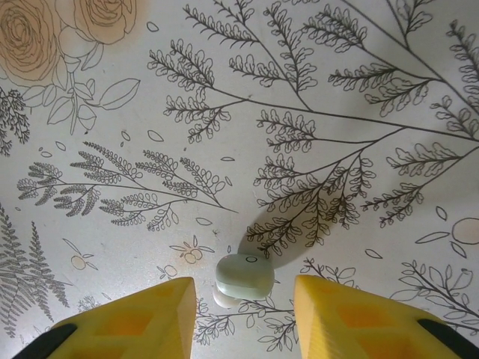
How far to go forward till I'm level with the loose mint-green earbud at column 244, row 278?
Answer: That'd be 0.8cm.
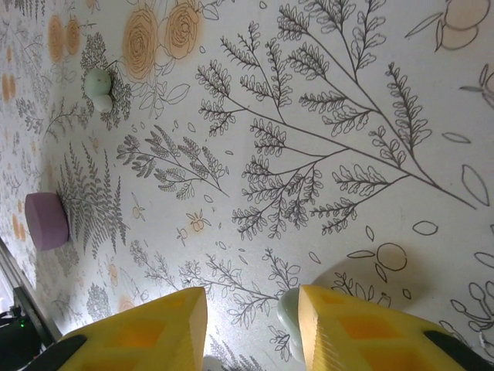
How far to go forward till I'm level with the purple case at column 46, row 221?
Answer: That'd be 17.2cm.
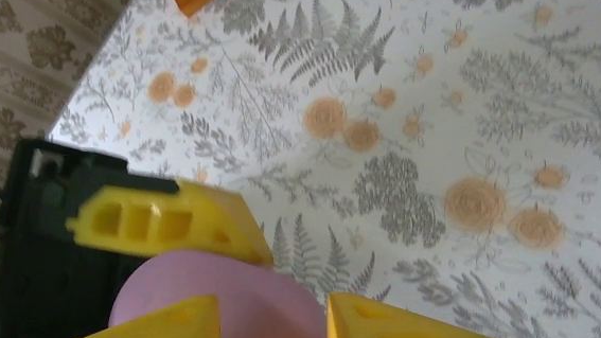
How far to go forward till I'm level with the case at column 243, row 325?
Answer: That'd be 0.8cm.
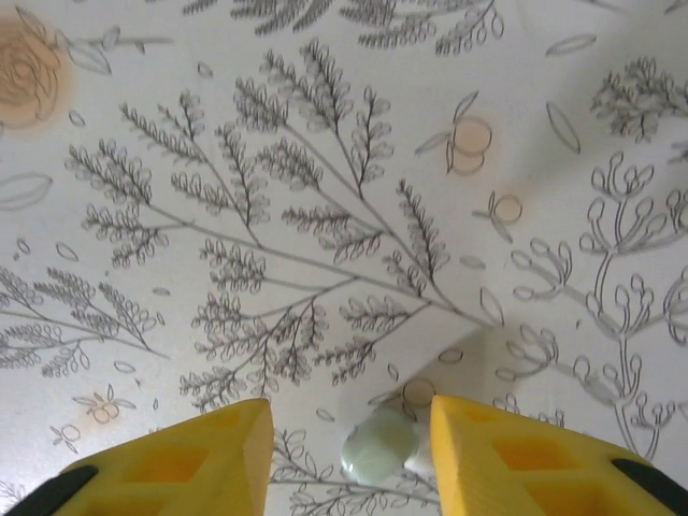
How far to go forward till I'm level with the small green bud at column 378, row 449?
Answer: That'd be 1.0cm.
